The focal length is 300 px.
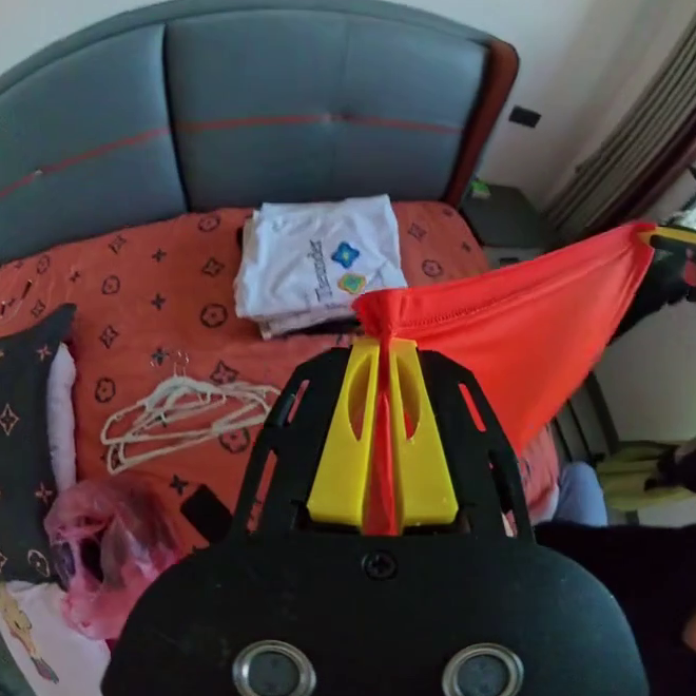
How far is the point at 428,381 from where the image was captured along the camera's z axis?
0.317ft

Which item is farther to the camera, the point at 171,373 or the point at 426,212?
the point at 426,212

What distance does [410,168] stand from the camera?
2.613 feet

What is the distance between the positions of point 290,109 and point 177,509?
0.903m

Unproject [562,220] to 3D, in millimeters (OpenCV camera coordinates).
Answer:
(1052, -625, 1142)

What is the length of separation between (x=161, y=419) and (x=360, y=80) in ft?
2.894

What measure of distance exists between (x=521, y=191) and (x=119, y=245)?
161.5cm

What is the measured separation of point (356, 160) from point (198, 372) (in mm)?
687

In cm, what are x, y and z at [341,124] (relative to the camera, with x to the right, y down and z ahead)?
(-2.7, -57.3, 63.8)

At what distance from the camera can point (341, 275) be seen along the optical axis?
1.907 feet

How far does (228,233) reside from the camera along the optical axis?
721 millimetres

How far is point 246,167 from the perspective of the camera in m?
0.675

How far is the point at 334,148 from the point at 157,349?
0.669 meters

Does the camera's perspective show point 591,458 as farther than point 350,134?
Yes

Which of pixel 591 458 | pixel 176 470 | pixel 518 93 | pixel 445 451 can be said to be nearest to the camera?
pixel 445 451

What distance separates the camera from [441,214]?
89.8 cm

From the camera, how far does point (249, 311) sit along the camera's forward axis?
0.542 meters

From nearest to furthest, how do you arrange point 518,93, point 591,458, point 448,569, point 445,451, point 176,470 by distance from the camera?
point 448,569 → point 445,451 → point 176,470 → point 518,93 → point 591,458

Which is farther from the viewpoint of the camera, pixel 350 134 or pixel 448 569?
pixel 350 134

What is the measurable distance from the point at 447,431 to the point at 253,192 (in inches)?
33.91

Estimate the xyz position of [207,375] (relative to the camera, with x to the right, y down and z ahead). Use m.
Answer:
(-0.294, 0.059, 0.583)

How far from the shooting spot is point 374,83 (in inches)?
21.75

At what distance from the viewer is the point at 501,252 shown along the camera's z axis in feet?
3.200
